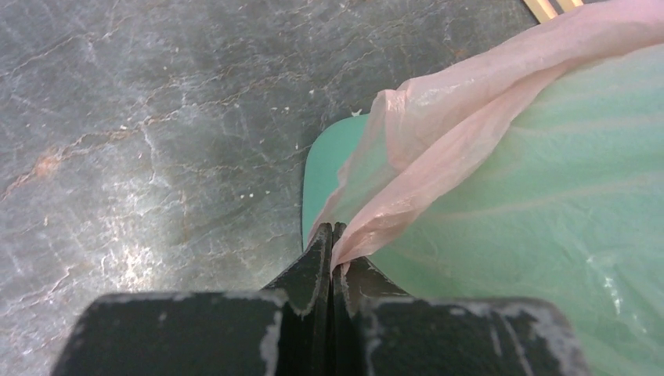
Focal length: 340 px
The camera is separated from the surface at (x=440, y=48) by 13 in.
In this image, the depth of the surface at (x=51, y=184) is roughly 9 in.
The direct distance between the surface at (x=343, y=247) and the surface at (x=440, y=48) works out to 12 in.
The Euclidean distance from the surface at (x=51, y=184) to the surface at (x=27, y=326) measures 4 in.
